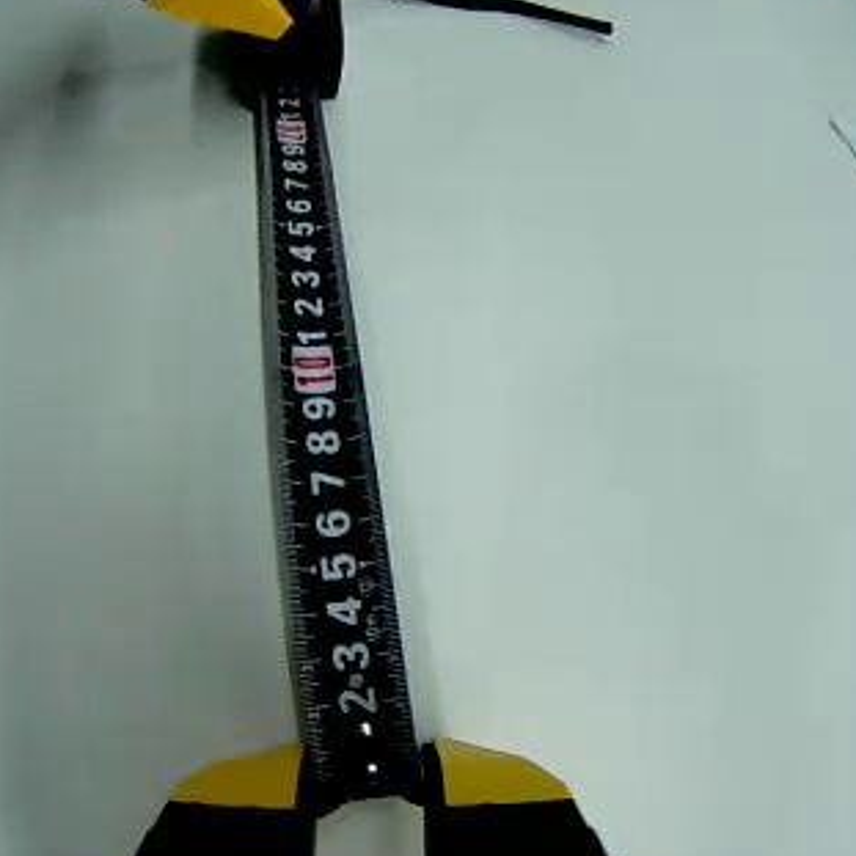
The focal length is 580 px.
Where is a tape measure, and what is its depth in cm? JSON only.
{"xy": [345, 642], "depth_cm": 11.6}
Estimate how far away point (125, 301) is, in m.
0.17
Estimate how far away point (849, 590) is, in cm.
13.4
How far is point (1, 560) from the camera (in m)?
0.14
